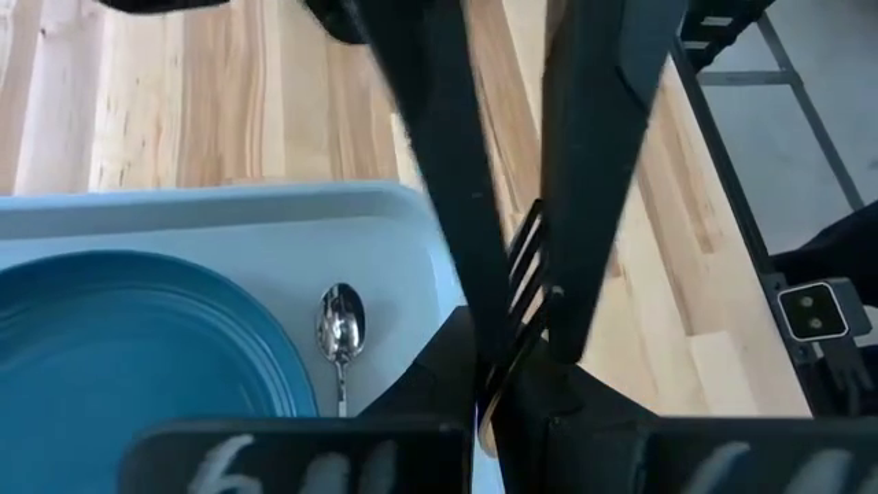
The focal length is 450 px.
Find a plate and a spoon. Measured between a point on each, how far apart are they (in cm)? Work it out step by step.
Plate: pixel (124, 342), depth ≈ 27.4 cm
Spoon: pixel (338, 327), depth ≈ 29.7 cm
Difference in the image plane ≈ 12.9 cm
Depth difference = 29.7 - 27.4 = 2.3 cm
Distance = sqrt(difference in the image plane^2 + depth difference^2) = sqrt(12.9^2 + 2.3^2) = 13.1 cm
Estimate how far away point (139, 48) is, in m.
0.36
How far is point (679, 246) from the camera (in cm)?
39.6
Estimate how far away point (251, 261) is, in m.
0.32
